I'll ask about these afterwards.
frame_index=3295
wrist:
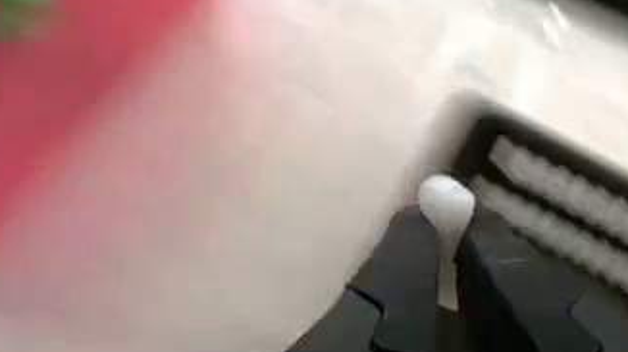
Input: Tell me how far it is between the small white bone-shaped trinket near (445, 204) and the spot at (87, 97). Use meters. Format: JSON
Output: {"value_m": 0.170}
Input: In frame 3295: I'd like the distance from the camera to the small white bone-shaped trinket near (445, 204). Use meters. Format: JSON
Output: {"value_m": 0.103}
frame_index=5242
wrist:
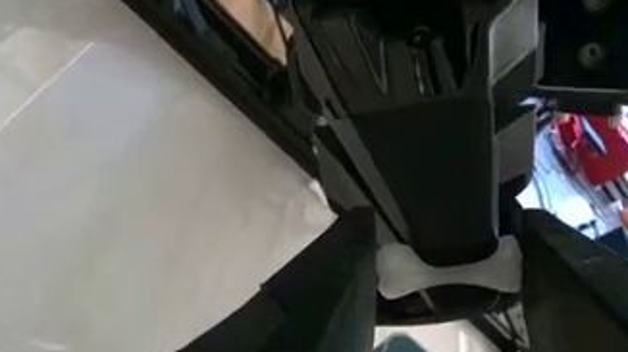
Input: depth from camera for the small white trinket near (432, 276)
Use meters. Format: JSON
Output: {"value_m": 0.107}
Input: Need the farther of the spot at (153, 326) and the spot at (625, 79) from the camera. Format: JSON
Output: {"value": "spot at (153, 326)"}
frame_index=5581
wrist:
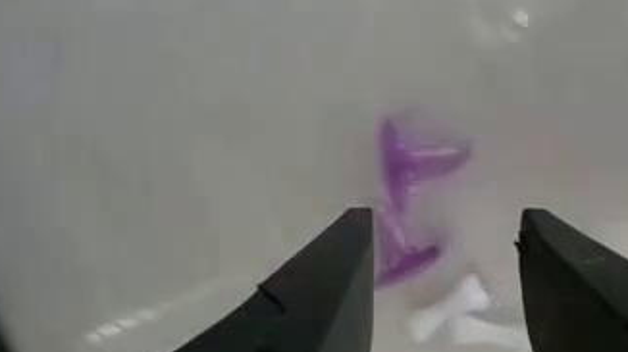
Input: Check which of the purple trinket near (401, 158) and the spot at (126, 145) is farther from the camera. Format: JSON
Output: {"value": "spot at (126, 145)"}
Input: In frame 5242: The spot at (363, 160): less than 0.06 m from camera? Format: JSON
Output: {"value": false}
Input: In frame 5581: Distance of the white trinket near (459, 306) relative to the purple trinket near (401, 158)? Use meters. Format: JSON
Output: {"value_m": 0.042}
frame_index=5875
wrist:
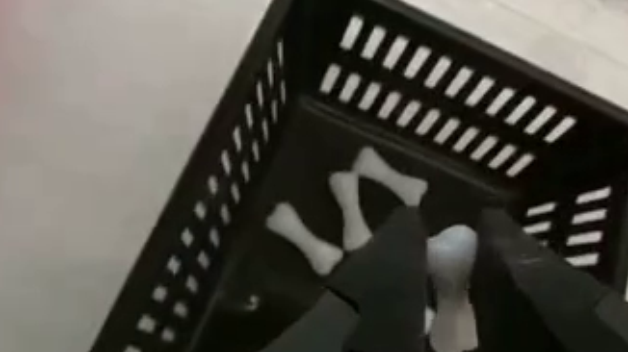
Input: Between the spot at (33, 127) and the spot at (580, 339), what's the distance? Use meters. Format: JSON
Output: {"value_m": 0.177}
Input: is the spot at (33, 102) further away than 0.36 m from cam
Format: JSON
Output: {"value": false}
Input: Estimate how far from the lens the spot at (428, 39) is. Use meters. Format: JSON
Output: {"value_m": 0.170}
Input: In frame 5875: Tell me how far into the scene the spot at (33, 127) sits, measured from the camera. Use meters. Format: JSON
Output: {"value_m": 0.198}
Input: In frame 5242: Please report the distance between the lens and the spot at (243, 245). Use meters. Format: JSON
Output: {"value_m": 0.454}
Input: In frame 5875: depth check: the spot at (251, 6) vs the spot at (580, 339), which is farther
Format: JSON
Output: {"value": "spot at (251, 6)"}
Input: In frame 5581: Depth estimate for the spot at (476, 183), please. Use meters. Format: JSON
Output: {"value_m": 0.156}
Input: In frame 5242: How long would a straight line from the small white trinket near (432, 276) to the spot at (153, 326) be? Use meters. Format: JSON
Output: {"value_m": 0.288}
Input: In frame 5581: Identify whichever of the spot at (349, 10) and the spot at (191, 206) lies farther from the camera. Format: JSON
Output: {"value": "spot at (191, 206)"}
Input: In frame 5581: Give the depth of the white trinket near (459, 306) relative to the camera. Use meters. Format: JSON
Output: {"value_m": 0.165}
